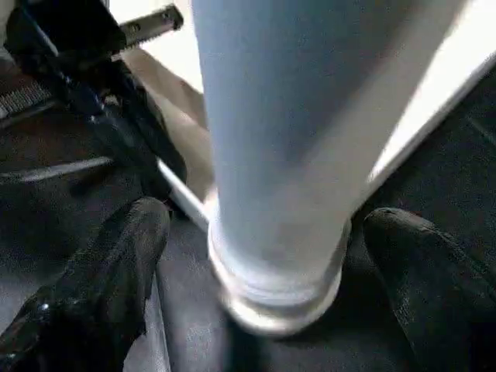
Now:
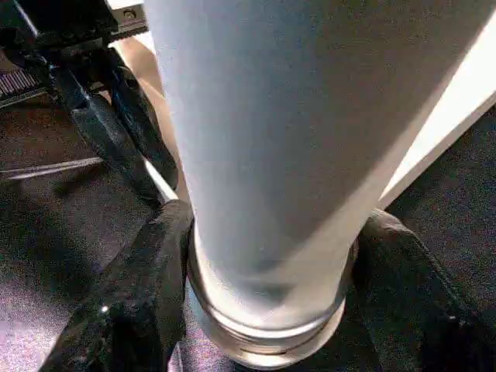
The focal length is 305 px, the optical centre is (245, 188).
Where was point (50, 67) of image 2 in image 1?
[67, 80]
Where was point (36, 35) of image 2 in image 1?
[56, 53]
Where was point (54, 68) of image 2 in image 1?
[71, 81]
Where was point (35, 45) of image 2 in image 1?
[54, 61]
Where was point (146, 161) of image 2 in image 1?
[159, 160]
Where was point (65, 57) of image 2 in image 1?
[80, 70]
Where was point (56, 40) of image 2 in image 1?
[73, 56]
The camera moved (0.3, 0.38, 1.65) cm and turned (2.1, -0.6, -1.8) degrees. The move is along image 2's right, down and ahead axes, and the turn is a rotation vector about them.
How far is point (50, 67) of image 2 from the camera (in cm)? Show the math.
Same point in image 1: (67, 80)
Lens distortion: small
With the camera's turn undone = (67, 80) rotated by (-2.1, 0.6, 1.8) degrees = (77, 88)
Parallax in x = 77 − 50 = 27 px
Pixels from centre = 77 − 245 = -168 px
Depth = (focal length × move right − pixels from centre × move ahead) / parallax = (305 × 0.3 − (-168) × 1.65) / 27 = (91.5 − (-277.2)) / 27 = 368.7 / 27 = 13.7 cm
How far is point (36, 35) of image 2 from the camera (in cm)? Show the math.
Same point in image 1: (56, 53)
Lens distortion: small
With the camera's turn undone = (56, 53) rotated by (-2.1, 0.6, 1.8) degrees = (67, 61)
Parallax in x = 67 − 36 = 31 px
Pixels from centre = 67 − 245 = -178 px
Depth = (focal length × move right − pixels from centre × move ahead) / parallax = (305 × 0.3 − (-178) × 1.65) / 31 = (91.5 − (-293.7)) / 31 = 385.2 / 31 = 12.4 cm
